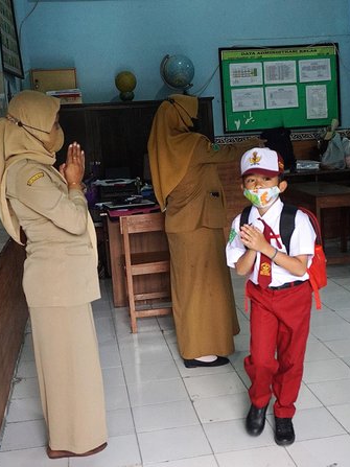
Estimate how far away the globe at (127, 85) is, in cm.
639.1
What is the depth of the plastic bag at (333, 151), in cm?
692.4
